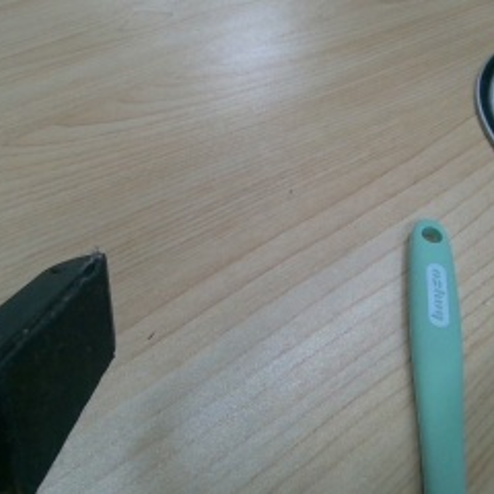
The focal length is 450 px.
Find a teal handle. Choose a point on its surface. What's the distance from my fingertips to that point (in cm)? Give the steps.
Where the fingertips would meet: pixel (298, 272), depth ≈ 11.2 cm
Teal handle: pixel (435, 305), depth ≈ 15.4 cm
Forward = object depth - fingertip depth = 15.4 - 11.2 = 4.2 cm
Right of the fingertips ≈ 5.2 cm
Down from the fingertips ≈ 1.4 cm
Straight-line distance = √(forward² + right² + down²) = √(4.2² + 5.2² + 1.4²) = 6.8 cm
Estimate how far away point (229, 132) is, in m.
0.20
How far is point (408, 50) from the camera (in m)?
0.24
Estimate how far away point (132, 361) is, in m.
0.14
